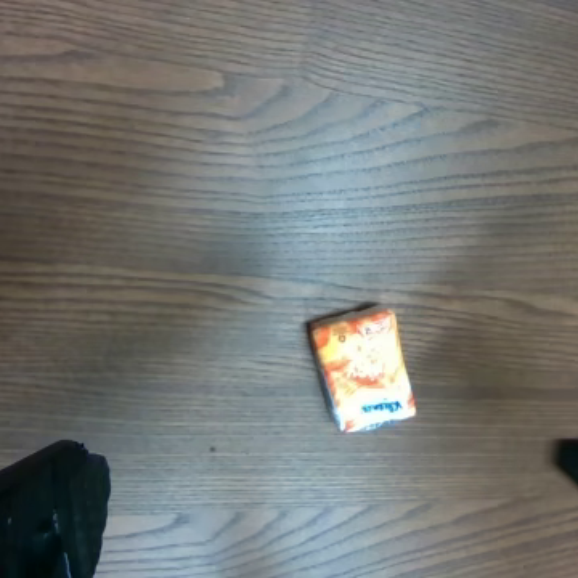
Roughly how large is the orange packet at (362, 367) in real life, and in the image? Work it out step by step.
Real size ≈ 7.8 cm
Endpoints: (350, 313), (375, 427)
Size in pixels = √((375 - 350)² + (427 - 313)²) = 117 px
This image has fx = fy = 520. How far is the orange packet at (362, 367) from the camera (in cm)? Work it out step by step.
Distance from the camera = focal length · real size / size in pixels = 520 · 7.8 / 117 = 34.7 cm
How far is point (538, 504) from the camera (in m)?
0.417
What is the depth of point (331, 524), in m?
0.374
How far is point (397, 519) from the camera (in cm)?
38.7
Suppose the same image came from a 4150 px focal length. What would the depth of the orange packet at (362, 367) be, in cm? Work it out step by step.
Distance from the camera = focal length · real size / size in pixels = 4150 · 7.8 / 117 = 276.7 cm
